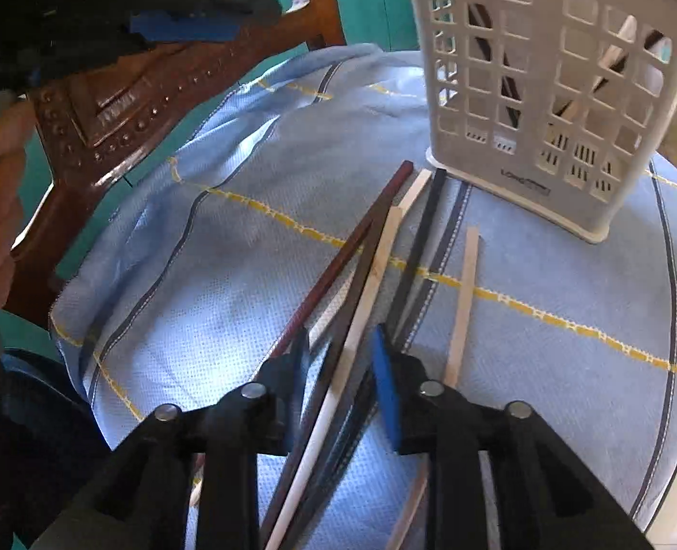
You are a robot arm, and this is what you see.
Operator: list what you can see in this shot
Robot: A plastic basket, several thin sticks, a cloth-covered table, a carved wooden chair and black gripper fingers.
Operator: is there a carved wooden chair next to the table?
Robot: Yes, a brown carved wooden chair is at the left.
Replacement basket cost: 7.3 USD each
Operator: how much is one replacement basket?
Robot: 7.3 USD
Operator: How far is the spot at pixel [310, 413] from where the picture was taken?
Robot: 12.3 centimeters
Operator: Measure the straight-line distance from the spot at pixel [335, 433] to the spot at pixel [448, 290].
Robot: 8.6 centimeters
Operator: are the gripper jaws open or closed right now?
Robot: The jaws are open, with a gap between the two fingers.
